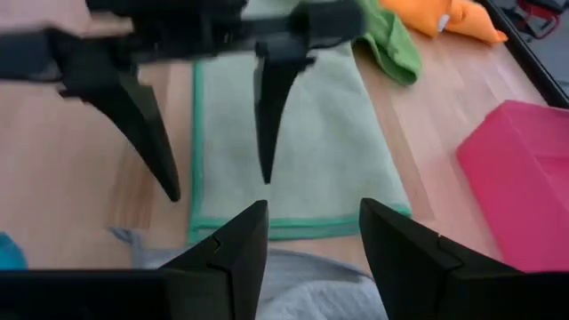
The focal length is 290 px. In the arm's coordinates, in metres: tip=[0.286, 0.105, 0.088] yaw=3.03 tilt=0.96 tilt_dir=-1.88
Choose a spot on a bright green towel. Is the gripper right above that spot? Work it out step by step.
Bright green towel: pixel (388, 38)
Going straight down, the gripper lands at: (260, 268)
Offset right in the image ~ 0.138 m
Offset up in the image ~ 0.272 m
Image right, in the arm's axes = (cos(yaw), sin(yaw)) = (cos(3.03), sin(3.03)) = (-0.994, 0.111)
Image up, in the arm's axes = (-sin(yaw), cos(yaw)) = (-0.111, -0.994)
Move = offset right * image right + offset up * image up = 0.138 * (-0.994, 0.111) + 0.272 * (-0.111, -0.994) = (-0.167, -0.255) m
New position = tip + move = (0.286, 0.105) + (-0.167, -0.255) = (0.119, -0.150) m
Distance to move = sqrt((-0.167)**2 + (-0.255)**2) = 0.305 m
Lined up (within 0.02 m)? 0.305 >= 0.02, so no
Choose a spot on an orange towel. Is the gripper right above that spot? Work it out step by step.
Orange towel: pixel (421, 13)
Going straight down, the gripper lands at: (260, 268)
Offset right in the image ~ 0.209 m
Offset up in the image ~ 0.356 m
Image right, in the arm's axes = (cos(yaw), sin(yaw)) = (cos(3.03), sin(3.03)) = (-0.994, 0.111)
Image up, in the arm's axes = (-sin(yaw), cos(yaw)) = (-0.111, -0.994)
Move = offset right * image right + offset up * image up = 0.209 * (-0.994, 0.111) + 0.356 * (-0.111, -0.994) = (-0.247, -0.331) m
New position = tip + move = (0.286, 0.105) + (-0.247, -0.331) = (0.039, -0.226) m
Distance to move = sqrt((-0.247)**2 + (-0.331)**2) = 0.413 m
Lined up (within 0.02 m)? 0.413 >= 0.02, so no
